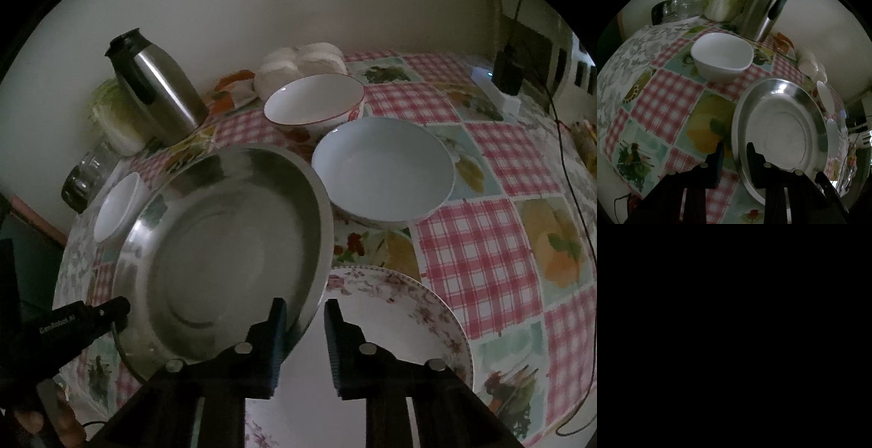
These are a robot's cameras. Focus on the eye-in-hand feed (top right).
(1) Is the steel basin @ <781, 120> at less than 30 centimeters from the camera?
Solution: Yes
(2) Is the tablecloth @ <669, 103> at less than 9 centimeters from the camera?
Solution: No
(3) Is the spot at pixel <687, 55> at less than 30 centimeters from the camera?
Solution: Yes
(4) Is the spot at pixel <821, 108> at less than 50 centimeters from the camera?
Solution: Yes
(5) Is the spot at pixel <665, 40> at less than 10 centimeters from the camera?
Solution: No
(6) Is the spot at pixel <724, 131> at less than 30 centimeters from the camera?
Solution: Yes
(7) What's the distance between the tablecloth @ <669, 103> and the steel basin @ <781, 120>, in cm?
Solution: 21.0 centimeters
